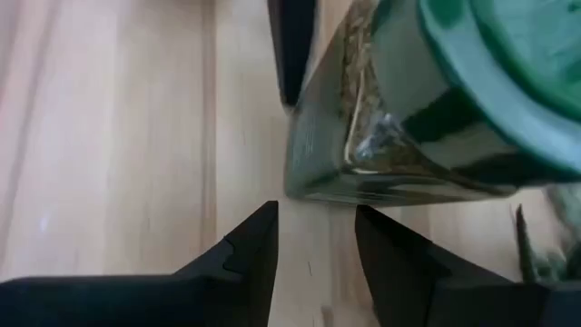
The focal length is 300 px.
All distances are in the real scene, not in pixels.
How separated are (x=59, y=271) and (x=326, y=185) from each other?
0.109 m

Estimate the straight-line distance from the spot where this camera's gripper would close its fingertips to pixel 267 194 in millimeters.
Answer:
31

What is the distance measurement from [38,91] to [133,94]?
3.6 centimetres

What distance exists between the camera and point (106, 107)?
12.4 cm

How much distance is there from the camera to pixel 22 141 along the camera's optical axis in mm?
116

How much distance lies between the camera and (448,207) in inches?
5.79

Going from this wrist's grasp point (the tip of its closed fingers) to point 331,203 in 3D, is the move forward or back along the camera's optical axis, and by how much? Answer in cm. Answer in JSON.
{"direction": "forward", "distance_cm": 2.7}

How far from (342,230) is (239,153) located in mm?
59

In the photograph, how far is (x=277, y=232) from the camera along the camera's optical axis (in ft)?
0.301

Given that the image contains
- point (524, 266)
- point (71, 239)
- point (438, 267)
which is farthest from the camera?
point (524, 266)

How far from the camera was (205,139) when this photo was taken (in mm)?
130

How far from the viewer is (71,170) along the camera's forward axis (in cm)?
11.8

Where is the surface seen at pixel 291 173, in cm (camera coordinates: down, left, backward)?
(0.3, 0.0, -11.8)

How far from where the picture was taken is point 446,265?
0.063 metres

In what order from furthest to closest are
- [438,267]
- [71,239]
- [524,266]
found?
[524,266]
[71,239]
[438,267]

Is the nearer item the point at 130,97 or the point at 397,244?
the point at 397,244

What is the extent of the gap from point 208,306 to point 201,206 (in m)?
0.092

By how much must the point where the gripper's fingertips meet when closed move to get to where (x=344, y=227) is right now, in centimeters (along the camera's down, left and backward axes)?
(1.0, -1.4, -2.6)

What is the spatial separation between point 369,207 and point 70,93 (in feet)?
0.426

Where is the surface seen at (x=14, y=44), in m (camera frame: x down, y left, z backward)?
(-0.050, 0.115, -0.121)

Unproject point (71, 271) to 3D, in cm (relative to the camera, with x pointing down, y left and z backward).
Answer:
(4.1, 8.6, -11.3)

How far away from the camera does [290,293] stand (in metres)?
0.127

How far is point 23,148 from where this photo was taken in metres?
0.116

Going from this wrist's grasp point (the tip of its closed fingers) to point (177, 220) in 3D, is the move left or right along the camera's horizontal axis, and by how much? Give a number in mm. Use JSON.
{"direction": "left", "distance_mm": 59}

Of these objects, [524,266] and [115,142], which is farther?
[524,266]

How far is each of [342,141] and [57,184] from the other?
0.383ft
